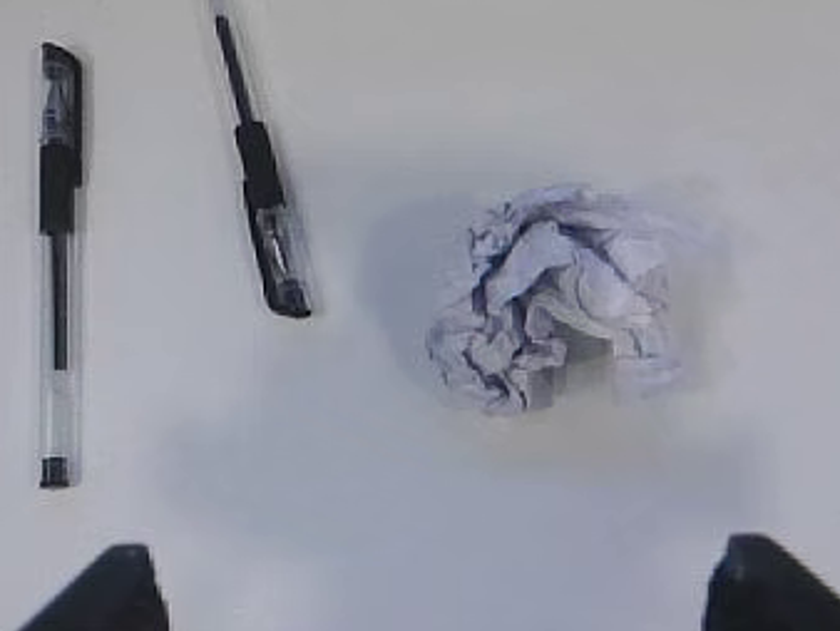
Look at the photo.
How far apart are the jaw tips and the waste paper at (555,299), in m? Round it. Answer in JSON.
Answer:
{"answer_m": 0.21}
